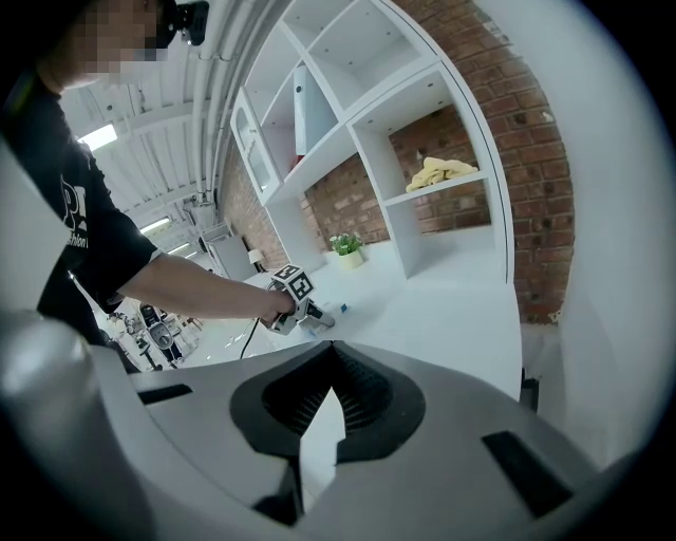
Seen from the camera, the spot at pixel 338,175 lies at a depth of 81.1 cm.
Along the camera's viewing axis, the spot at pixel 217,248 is 234.8 cm out.
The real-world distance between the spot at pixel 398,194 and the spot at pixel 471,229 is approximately 29.1 cm.
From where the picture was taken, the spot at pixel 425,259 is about 53.0 cm away.
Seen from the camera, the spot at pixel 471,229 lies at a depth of 44.7 cm.
